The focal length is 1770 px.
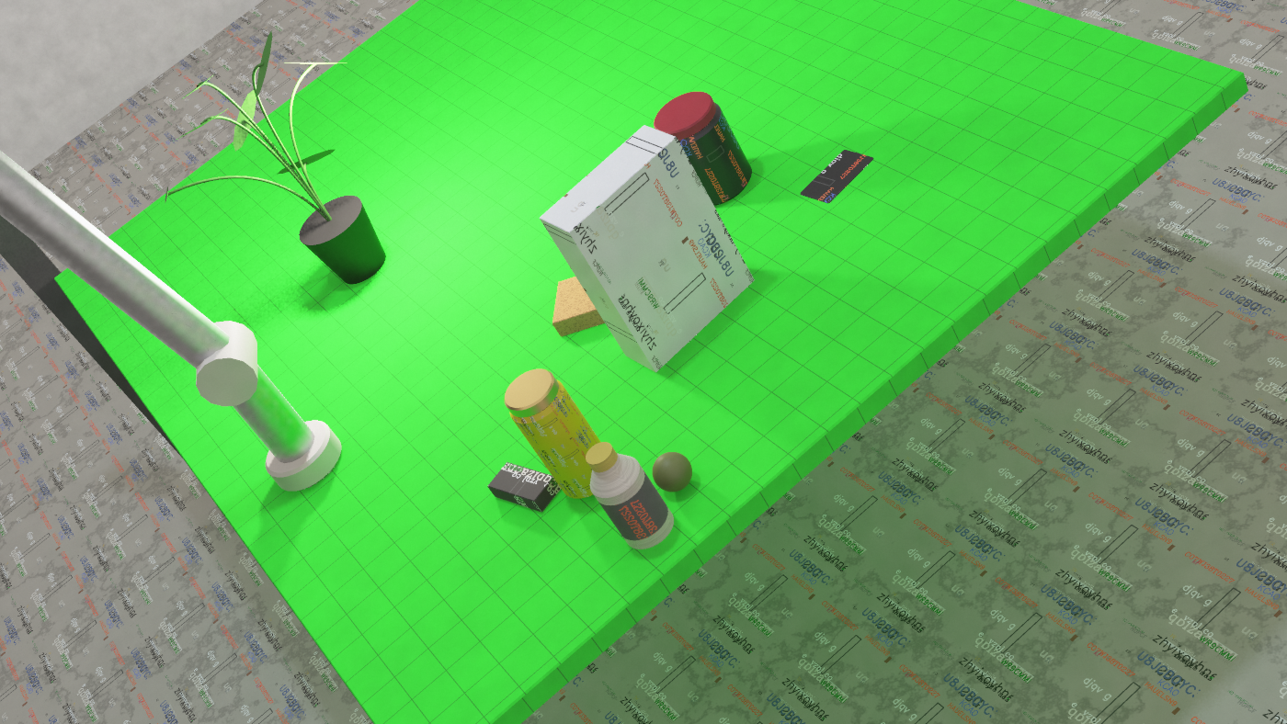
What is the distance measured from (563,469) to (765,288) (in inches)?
13.62

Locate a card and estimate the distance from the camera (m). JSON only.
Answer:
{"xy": [837, 175], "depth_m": 2.166}

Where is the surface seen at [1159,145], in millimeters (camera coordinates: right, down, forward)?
(568, -238, 1948)

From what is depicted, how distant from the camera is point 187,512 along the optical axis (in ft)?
11.205

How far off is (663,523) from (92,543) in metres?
1.988

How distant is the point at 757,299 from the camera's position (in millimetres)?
2065

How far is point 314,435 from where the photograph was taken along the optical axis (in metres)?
2.204

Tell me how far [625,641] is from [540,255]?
2.157 ft

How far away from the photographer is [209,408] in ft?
7.961

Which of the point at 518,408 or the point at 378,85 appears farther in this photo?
the point at 378,85

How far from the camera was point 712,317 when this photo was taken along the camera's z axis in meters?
2.073

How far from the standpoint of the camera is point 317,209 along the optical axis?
2.444 meters

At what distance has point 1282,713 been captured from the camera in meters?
2.102

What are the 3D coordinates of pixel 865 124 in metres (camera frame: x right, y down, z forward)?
(0.278, -0.298, 2.218)

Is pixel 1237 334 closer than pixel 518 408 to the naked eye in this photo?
No

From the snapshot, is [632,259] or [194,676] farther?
[194,676]

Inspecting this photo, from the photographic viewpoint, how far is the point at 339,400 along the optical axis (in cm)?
230.0

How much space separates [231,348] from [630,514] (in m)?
0.567
